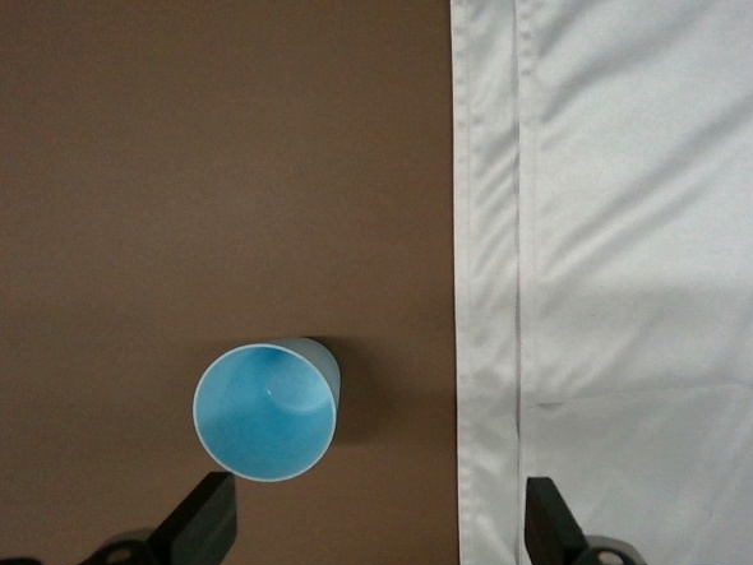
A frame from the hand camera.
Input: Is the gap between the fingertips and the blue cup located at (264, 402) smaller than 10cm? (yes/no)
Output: No
